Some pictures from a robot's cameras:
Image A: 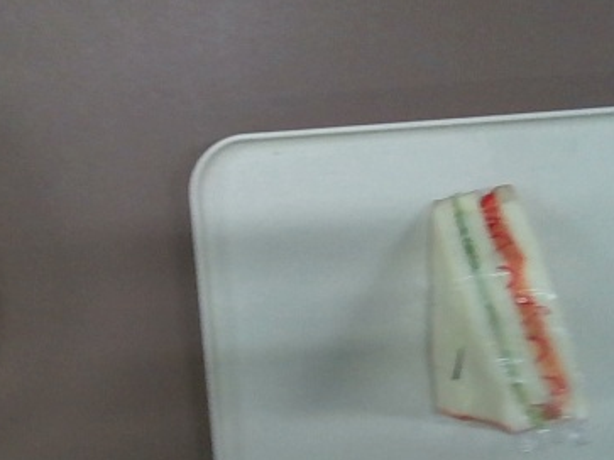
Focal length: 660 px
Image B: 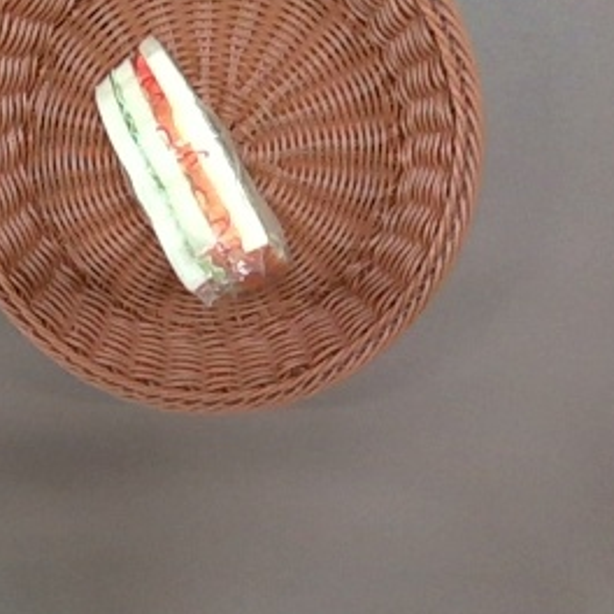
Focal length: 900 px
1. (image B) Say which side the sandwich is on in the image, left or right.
Left.
